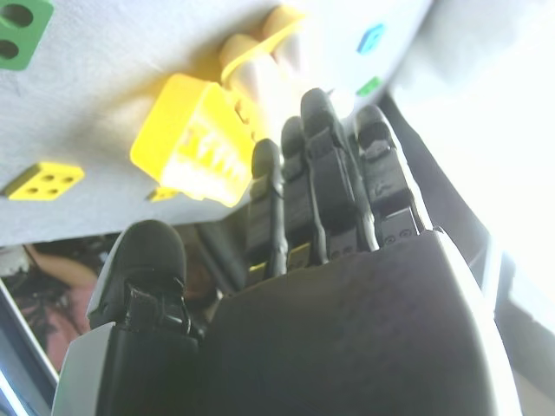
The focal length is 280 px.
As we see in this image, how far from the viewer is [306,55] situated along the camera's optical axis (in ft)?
0.735

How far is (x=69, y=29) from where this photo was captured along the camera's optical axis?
144mm

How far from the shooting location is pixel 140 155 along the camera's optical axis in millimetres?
219

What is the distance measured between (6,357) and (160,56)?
0.430 metres

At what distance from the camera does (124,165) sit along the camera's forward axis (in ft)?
0.941

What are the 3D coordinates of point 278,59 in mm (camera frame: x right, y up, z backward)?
(-14, 127, -223)

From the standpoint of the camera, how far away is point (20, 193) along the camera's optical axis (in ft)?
0.713

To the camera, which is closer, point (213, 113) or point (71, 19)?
point (71, 19)

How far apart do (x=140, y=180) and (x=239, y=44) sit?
0.204m

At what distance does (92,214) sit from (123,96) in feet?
0.625

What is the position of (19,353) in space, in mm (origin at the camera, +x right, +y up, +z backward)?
(-366, -175, -364)

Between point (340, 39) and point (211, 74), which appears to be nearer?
point (211, 74)

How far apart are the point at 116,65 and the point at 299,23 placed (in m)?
0.131

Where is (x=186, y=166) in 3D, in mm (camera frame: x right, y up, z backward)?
(-98, 49, -255)

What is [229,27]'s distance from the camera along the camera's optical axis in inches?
8.26

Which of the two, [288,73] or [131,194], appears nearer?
[288,73]

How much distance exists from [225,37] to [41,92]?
12.7 cm

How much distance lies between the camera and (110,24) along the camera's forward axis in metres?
0.155

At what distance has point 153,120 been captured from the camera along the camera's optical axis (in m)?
0.215

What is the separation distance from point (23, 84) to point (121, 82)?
5.6cm

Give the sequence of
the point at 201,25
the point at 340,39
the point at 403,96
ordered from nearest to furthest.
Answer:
the point at 201,25, the point at 340,39, the point at 403,96

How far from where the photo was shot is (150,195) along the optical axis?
15.32 inches

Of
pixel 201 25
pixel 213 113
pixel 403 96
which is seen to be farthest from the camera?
pixel 403 96
